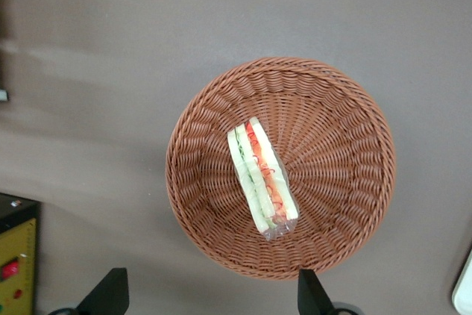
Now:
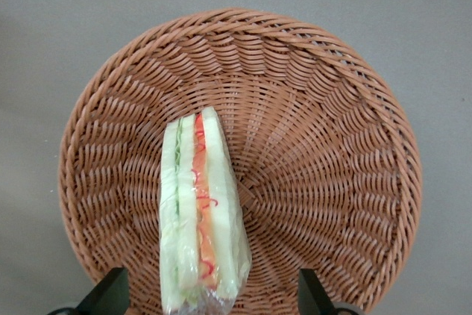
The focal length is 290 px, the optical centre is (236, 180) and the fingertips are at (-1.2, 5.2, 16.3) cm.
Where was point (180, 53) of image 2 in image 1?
[231, 88]
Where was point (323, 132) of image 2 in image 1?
[326, 119]
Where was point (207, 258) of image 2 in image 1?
[277, 200]
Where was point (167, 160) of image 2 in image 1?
[235, 153]
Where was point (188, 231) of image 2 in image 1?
[262, 188]
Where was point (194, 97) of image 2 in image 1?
[240, 113]
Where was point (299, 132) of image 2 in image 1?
[311, 122]
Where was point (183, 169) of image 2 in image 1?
[248, 156]
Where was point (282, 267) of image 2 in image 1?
[316, 214]
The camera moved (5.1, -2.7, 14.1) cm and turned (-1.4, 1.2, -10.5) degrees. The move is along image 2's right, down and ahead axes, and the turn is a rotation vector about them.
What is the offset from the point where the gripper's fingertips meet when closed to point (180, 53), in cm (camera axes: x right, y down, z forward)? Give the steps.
In image 1: (231, 88)
Lens distortion: small
Corrected for the turn = (231, 88) rotated by (1.4, -1.2, 10.5) degrees = (243, 80)
Parallax in x = 243 - 180 = 63 px
Pixels from centre = 243 - 236 = 7 px
Depth = (focal length * move right - pixels from centre * move ahead) / parallax = (290 * 5.1 - 7 * 14.1) / 63 = (1479 - 98.7) / 63 = 1380.3 / 63 = 21.9 cm
Right of the camera = (x - centre x) * depth / focal length = (180 - 236) * 21.9 / 290 = -4.2 cm
Down from the camera = (y - centre y) * depth / focal length = (53 - 180) * 21.9 / 290 = -9.6 cm
Offset = (right, down, depth) - fingertips = (-4.2, -9.6, 21.9) - (-1.2, 5.2, 16.3) = (-3.0, -14.8, 5.6) cm
Would closing now pinch that exact spot? no
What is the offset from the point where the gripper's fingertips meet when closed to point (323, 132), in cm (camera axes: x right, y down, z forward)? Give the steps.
In image 1: (326, 119)
Lens distortion: small
Corrected for the turn = (326, 119) rotated by (1.4, -1.2, 10.5) degrees = (330, 129)
Parallax in x = 330 - 323 = 7 px, too small to triangulate
Estimated depth: about 25.3 cm
Right of the camera = (x - centre x) * depth / focal length = (323 - 236) * 25.3 / 290 = 7.6 cm
Down from the camera = (y - centre y) * depth / focal length = (132 - 180) * 25.3 / 290 = -4.2 cm
Offset = (right, down, depth) - fingertips = (7.6, -4.2, 25.3) - (-1.2, 5.2, 16.3) = (8.8, -9.4, 9.0) cm
Would closing now pinch that exact spot? no
